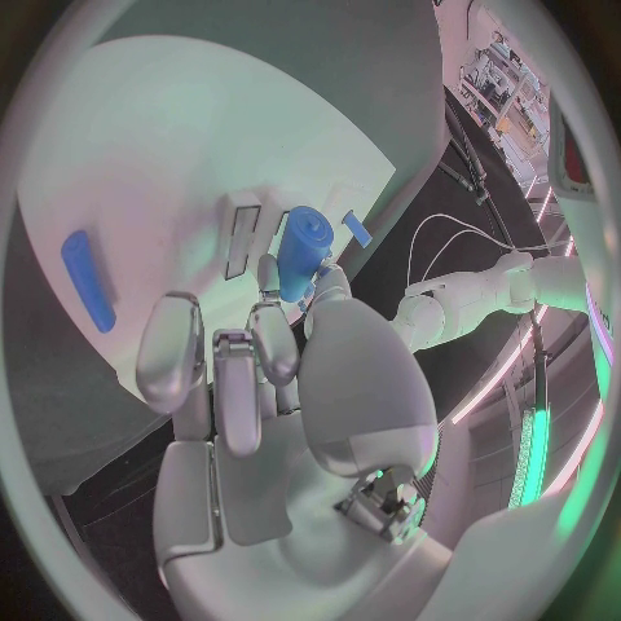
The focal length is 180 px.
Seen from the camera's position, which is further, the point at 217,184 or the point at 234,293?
the point at 234,293

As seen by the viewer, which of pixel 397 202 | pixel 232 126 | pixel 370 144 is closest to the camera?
pixel 232 126

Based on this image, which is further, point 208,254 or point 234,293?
point 234,293

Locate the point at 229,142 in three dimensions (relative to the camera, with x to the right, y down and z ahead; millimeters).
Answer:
(-38, -68, 69)

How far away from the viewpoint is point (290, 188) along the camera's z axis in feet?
0.399

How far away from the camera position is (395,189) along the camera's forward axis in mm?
300

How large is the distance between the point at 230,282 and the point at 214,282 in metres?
0.019

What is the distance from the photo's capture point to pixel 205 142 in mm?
60

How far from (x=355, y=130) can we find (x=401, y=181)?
25.1 cm

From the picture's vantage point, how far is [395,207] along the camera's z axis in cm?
40.2

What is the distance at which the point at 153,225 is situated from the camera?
6.7 centimetres

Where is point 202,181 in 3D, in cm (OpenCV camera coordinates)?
(-5.3, -5.4, 7.3)

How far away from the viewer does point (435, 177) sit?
458mm

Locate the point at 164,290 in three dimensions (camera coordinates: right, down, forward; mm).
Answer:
(-97, -11, 99)

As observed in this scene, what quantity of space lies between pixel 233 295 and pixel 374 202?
0.253m

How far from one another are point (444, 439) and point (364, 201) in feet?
7.449

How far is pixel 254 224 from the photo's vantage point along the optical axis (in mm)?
109

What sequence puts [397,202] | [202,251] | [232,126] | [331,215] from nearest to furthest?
1. [232,126]
2. [202,251]
3. [331,215]
4. [397,202]

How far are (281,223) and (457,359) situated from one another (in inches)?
43.53

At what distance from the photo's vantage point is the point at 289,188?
0.121 m

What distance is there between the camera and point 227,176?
81 mm

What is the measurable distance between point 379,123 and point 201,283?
205 mm

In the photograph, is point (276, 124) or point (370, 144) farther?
point (370, 144)
